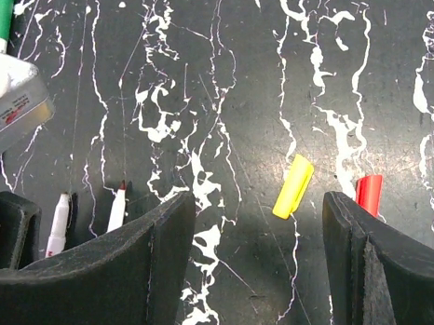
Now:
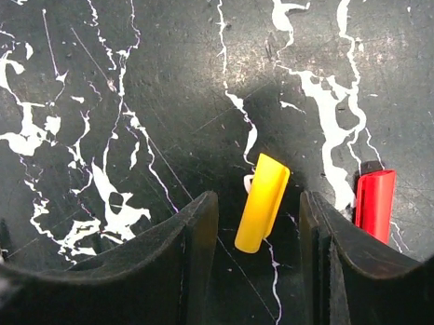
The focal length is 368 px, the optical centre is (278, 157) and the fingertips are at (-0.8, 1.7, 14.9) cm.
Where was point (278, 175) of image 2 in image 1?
[306, 170]
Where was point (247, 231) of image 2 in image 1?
[281, 205]
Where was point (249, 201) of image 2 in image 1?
[285, 185]
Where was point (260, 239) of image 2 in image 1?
[289, 212]
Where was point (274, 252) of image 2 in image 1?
[297, 226]
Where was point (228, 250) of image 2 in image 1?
[267, 218]
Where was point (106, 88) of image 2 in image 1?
[210, 108]
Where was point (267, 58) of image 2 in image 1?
[307, 100]
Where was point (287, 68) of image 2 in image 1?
[319, 107]
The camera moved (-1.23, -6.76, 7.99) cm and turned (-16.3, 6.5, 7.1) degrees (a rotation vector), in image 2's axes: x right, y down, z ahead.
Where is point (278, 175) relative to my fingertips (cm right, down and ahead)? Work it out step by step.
In image 1: (306, 170)
Lens distortion: small
Without the rotation = (306, 170) rotated by (16.3, -6.5, -7.1) degrees = (259, 63)
Disparity in y = 63 - 175 = -112 px
Pixels from centre = 63 - 157 = -94 px
Depth = (focal length * move down - pixels from centre * move ahead) / disparity = (368 * (-6.76) - (-94) * 7.99) / (-112) = (-2487.68 - (-751.06)) / (-112) = -1736.62 / (-112) = 15.5 cm
Right of the camera = (x - centre x) * depth / focal length = (278 - 278) * 15.5 / 368 = 0.0 cm
Down from the camera = (y - centre y) * depth / focal length = (175 - 157) * 15.5 / 368 = 0.8 cm
From the fingertips = (right, down, depth) - fingertips = (0.0, 0.8, 15.5) - (-0.8, 1.7, 14.9) = (0.8, -0.9, 0.6) cm
Would closing now pinch that exact spot? maybe
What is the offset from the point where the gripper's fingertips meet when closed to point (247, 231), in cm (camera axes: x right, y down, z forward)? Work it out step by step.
In image 1: (281, 205)
Lens distortion: small
Without the rotation = (281, 205) rotated by (16.3, -6.5, -7.1) degrees = (238, 102)
Disparity in y = 102 - 231 = -129 px
Pixels from centre = 102 - 157 = -55 px
Depth = (focal length * move down - pixels from centre * move ahead) / disparity = (368 * (-6.76) - (-55) * 7.99) / (-129) = (-2487.68 - (-439.45)) / (-129) = -2048.23 / (-129) = 15.9 cm
Right of the camera = (x - centre x) * depth / focal length = (247 - 278) * 15.9 / 368 = -1.3 cm
Down from the camera = (y - centre y) * depth / focal length = (231 - 157) * 15.9 / 368 = 3.2 cm
From the fingertips = (right, down, depth) - fingertips = (-1.3, 3.2, 15.9) - (-0.8, 1.7, 14.9) = (-0.5, 1.5, 1.0) cm
Would closing now pinch that exact spot? maybe
